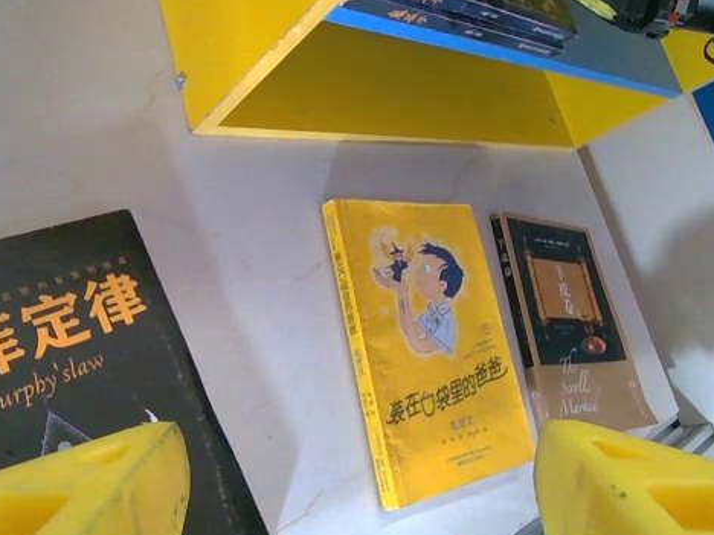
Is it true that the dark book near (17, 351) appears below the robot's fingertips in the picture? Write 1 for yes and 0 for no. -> 0.
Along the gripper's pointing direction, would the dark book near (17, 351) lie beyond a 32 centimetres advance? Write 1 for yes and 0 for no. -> 0
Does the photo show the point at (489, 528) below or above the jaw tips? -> Below.
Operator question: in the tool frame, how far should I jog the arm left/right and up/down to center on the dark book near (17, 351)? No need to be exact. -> 15 centimetres left, then 10 centimetres down.
